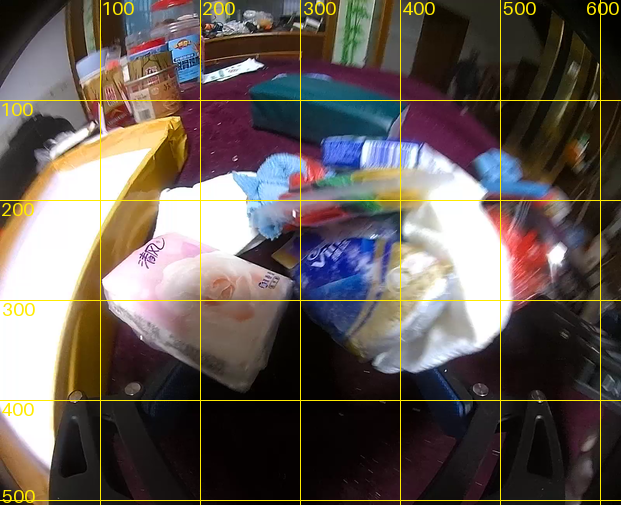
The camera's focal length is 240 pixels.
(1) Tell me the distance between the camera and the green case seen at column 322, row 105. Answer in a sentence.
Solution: The green case seen at column 322, row 105 is at a depth of 17.1 cm.
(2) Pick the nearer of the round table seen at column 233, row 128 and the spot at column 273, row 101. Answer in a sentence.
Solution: The round table seen at column 233, row 128 and the spot at column 273, row 101 differ in depth, and the closer of them is the spot at column 273, row 101.
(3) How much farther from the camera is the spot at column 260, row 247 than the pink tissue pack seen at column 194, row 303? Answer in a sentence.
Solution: With the pink tissue pack seen at column 194, row 303 set to zero depth, the spot at column 260, row 247 sits at 5.9 cm.
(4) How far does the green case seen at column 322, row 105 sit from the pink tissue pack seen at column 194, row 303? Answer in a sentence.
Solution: distance from the pink tissue pack seen at column 194, row 303 to the green case seen at column 322, row 105 is roughly 18.6 cm
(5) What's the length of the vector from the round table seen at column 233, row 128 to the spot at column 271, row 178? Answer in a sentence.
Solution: The straight-line distance between the round table seen at column 233, row 128 and the spot at column 271, row 178 is 18.1 cm.
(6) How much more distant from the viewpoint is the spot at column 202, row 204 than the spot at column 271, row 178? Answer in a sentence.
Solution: From the viewpoint, the spot at column 202, row 204 is farther than the spot at column 271, row 178 by approximately 2.6 cm.
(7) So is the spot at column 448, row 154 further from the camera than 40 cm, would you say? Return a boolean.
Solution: False
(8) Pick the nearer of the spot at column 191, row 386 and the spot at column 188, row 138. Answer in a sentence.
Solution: Of the spot at column 191, row 386 and the spot at column 188, row 138, the lower depth value goes to the spot at column 191, row 386.
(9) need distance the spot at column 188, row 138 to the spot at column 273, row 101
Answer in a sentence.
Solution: The distance of the spot at column 188, row 138 from the spot at column 273, row 101 is about 10.8 cm.
